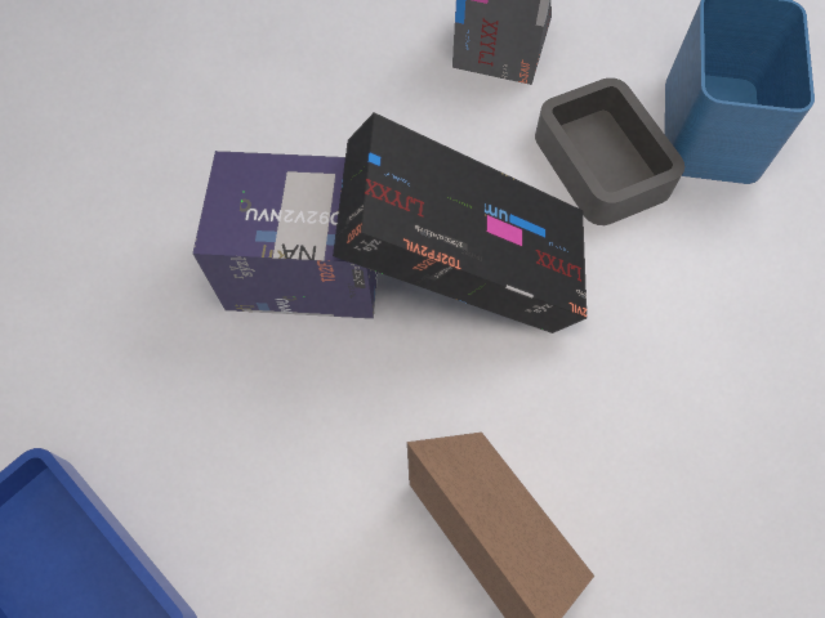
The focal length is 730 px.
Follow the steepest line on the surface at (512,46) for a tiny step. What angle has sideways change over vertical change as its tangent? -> around 0 deg
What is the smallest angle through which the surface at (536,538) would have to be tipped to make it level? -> around 61 deg
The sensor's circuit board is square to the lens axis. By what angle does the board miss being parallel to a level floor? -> around 25 deg
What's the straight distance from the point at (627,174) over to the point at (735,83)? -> around 0.123 metres
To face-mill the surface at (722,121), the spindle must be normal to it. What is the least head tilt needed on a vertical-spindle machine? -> around 90 deg
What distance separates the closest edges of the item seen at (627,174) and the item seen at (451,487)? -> around 0.167 metres
